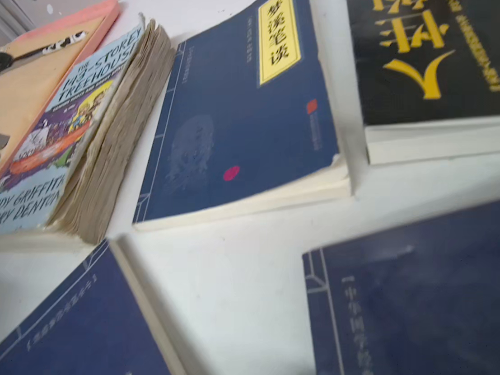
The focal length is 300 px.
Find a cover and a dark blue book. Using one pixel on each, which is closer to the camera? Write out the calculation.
Cover: pixel (18, 207), depth: about 20.2 cm
Dark blue book: pixel (488, 316), depth: about 9.1 cm
Depths: 9.1 < 20.2
Answer: dark blue book
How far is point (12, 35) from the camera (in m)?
0.617
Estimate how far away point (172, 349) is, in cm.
13.2
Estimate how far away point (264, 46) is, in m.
0.210
